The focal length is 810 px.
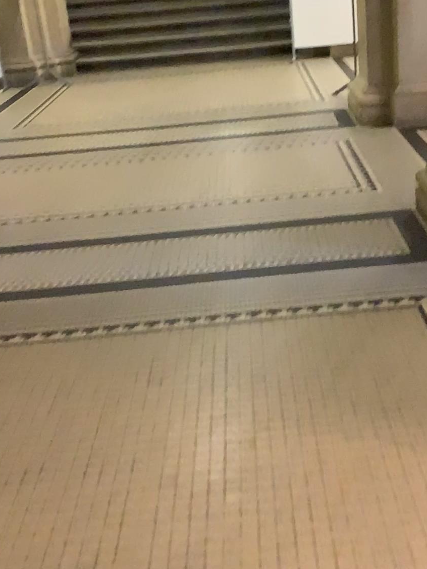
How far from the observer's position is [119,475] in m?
2.32

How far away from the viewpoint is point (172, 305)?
10.8ft

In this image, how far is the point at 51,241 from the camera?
415cm

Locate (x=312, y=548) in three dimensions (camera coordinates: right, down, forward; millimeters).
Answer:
(237, 623, 1974)

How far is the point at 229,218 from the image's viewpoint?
4.19 meters

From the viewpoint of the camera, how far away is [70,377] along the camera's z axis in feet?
9.44

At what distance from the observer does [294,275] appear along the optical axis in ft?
11.3

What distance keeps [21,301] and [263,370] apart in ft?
4.08

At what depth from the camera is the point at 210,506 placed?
7.08 feet

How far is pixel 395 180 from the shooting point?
4.56 m

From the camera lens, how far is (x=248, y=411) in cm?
254

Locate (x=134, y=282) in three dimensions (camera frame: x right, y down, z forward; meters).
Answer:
(-0.34, -0.01, 3.54)

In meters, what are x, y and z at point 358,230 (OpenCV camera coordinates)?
(0.70, -0.26, 3.90)
